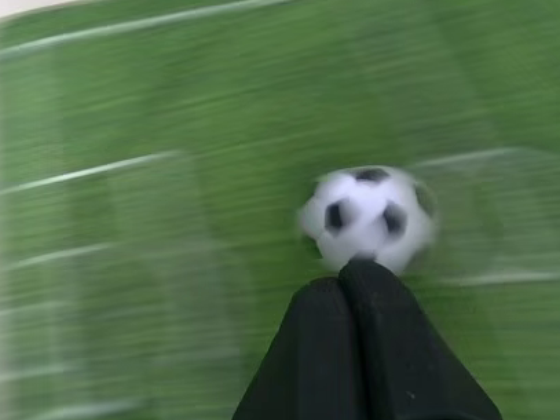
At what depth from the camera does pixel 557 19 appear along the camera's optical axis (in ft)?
0.575

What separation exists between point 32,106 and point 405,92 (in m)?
0.107

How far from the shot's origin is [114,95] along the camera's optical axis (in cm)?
16.4

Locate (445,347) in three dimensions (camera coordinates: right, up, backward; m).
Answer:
(0.022, -0.018, -0.071)

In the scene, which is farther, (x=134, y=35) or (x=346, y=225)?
(x=134, y=35)

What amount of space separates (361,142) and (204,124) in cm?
4.4

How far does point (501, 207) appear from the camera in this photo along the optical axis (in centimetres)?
13.8

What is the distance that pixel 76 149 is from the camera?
15.4 cm

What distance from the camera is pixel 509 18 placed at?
0.578 feet

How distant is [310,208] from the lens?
0.414 feet

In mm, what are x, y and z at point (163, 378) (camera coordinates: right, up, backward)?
(-26, -37, -121)

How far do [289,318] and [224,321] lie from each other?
1.95 inches

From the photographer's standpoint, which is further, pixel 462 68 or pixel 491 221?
pixel 462 68

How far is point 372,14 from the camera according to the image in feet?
0.587

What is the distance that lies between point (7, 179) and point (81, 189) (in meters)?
0.021

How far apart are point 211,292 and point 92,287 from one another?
0.029m

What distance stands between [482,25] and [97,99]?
4.77 inches

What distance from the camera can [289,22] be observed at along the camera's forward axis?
7.02 inches

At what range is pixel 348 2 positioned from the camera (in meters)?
0.183

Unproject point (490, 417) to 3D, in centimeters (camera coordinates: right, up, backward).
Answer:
(2.5, -2.4, -6.1)

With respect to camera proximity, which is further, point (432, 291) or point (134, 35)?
point (134, 35)
